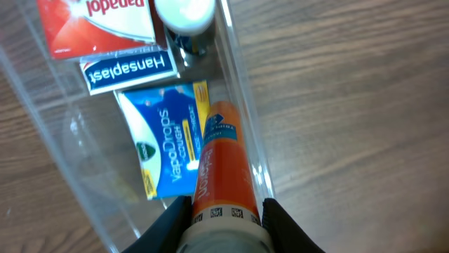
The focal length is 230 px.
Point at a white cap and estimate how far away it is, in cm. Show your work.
Position in the image: (186, 15)
Opposite edges: (160, 17), (213, 17)
Apparent span = 213 - 160 = 53 px
Physical span: about 2.6 cm
Distance from the camera = focal length * physical span / apparent span = 230 * 2.6 / 53 = 11.3 cm
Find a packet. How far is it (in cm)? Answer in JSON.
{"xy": [165, 111], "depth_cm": 21.0}
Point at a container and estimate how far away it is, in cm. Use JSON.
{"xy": [80, 123], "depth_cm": 24.2}
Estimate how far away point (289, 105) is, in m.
0.248
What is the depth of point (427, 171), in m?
0.286
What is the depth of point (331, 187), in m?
0.286
